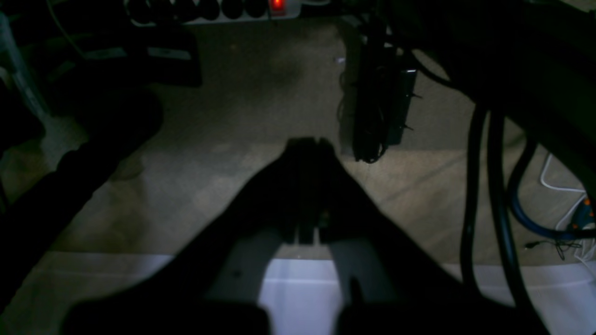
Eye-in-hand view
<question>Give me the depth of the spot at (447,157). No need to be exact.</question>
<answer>Approximately 71 centimeters.</answer>
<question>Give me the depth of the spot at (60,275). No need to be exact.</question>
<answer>Approximately 98 centimeters.</answer>
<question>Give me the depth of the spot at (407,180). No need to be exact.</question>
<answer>Approximately 77 centimeters.</answer>
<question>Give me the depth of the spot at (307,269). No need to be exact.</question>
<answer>Approximately 103 centimeters.</answer>
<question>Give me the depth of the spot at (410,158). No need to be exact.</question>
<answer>Approximately 72 centimeters.</answer>
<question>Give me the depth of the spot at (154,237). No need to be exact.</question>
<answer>Approximately 99 centimeters.</answer>
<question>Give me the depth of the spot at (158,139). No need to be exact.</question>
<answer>Maybe 71 centimeters.</answer>
